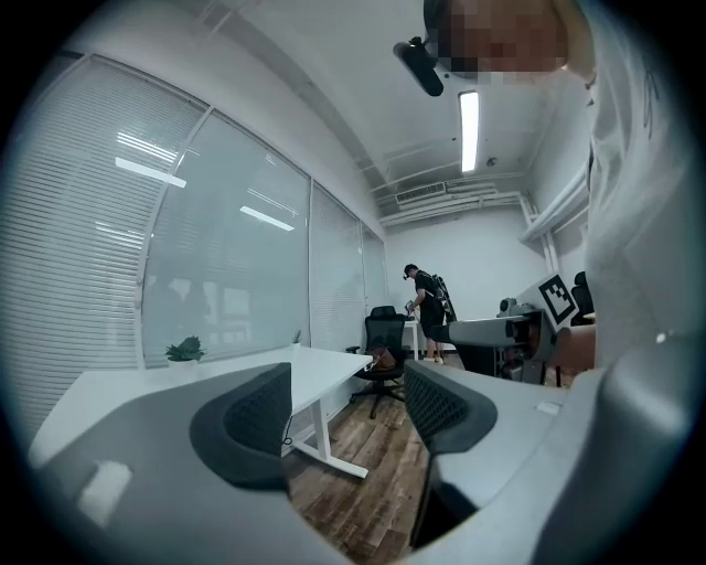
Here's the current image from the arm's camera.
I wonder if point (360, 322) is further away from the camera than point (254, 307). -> yes
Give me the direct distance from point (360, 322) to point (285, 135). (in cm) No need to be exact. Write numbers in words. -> two hundred thirteen centimetres
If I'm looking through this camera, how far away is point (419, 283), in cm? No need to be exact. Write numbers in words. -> two hundred thirty-six centimetres
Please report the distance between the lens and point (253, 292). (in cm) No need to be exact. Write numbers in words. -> eighty-nine centimetres
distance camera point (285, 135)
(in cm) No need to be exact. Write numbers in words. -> one hundred sixteen centimetres
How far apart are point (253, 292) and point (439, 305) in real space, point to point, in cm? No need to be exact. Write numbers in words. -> two hundred twenty-five centimetres
